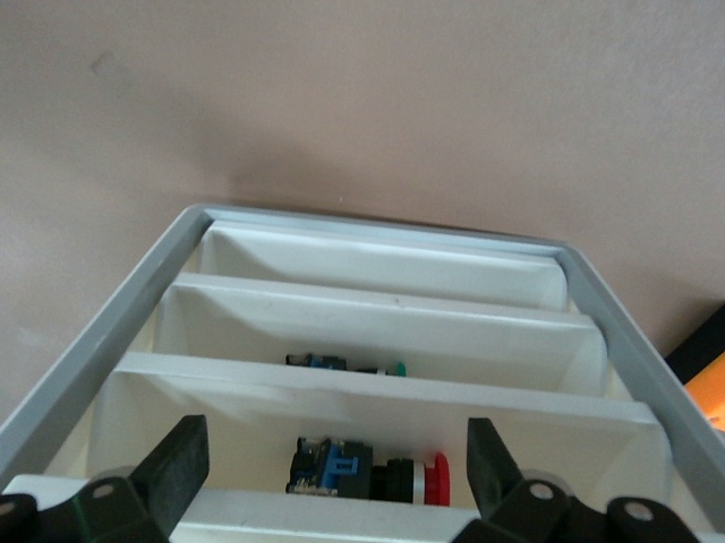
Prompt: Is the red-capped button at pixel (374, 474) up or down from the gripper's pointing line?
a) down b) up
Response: a

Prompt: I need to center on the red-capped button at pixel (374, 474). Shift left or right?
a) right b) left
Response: a

